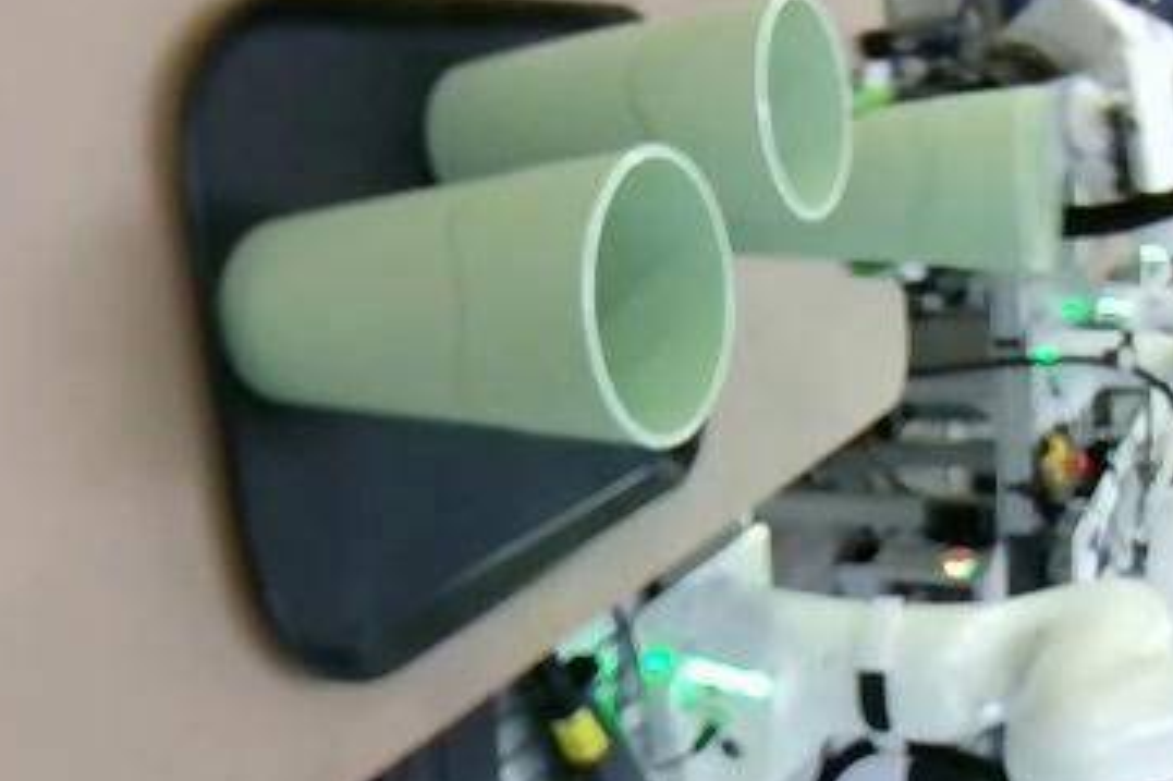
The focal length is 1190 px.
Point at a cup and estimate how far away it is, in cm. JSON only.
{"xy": [547, 302], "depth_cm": 30.7}
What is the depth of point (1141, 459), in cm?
271.7
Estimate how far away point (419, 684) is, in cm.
48.7
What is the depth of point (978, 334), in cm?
228.1
